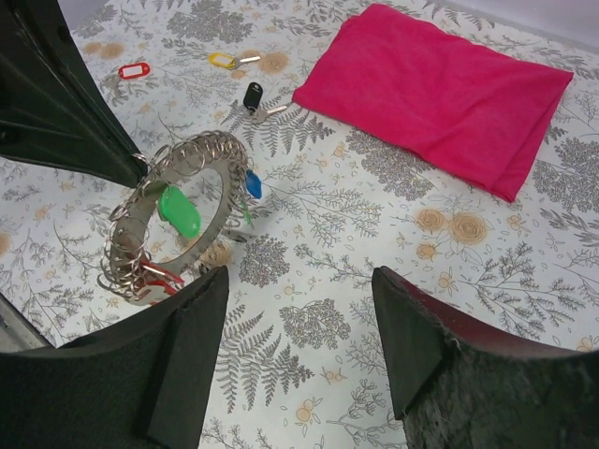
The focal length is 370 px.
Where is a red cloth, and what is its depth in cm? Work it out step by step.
Location: (435, 94)
Opposite edges: (333, 42), (542, 138)
Apparent size = sqrt((542 - 333)**2 + (138 - 42)**2) = 230 px
Actual size ~ 30.6 cm
Distance from the camera = focal length * actual size / apparent size = 370 * 30.6 / 230 = 49.2 cm
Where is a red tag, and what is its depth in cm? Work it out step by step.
Location: (140, 69)
Opposite edges: (119, 74), (148, 67)
Apparent size = sqrt((148 - 119)**2 + (74 - 67)**2) = 30 px
Actual size ~ 4.7 cm
Distance from the camera = focal length * actual size / apparent size = 370 * 4.7 / 30 = 58.0 cm
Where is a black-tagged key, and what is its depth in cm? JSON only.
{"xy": [255, 93], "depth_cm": 51.5}
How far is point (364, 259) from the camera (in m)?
0.40
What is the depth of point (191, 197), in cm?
46.1
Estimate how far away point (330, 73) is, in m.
0.50
